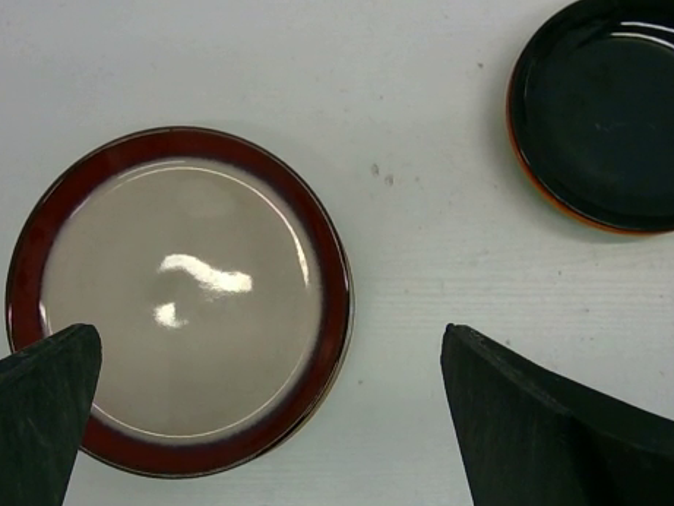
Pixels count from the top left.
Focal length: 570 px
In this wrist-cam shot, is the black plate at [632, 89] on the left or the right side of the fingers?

right

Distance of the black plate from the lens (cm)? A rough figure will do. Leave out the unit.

35

